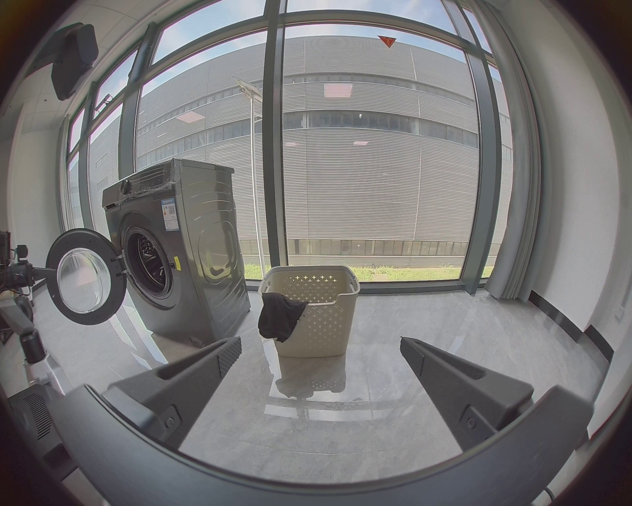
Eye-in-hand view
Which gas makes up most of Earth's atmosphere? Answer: Nitrogen
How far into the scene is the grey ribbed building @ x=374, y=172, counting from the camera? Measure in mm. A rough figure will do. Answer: 949 mm
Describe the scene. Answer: A dark front-loading washing machine with its door open stands on a shiny grey tiled floor, near a pale plastic basket with a dark cloth over its rim. Behind them, tall windows look out on a large grey building and a strip of grass. The gripper's two open jaws are in the foreground.
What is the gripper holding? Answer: Nothing, its jaws are empty.
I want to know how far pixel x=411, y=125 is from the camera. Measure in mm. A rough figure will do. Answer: 825 mm
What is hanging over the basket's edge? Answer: A dark piece of cloth is draped over the edge of the basket.
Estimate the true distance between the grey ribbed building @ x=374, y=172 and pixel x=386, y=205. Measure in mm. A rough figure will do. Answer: 213 mm
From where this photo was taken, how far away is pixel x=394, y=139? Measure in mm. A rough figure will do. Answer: 868 mm
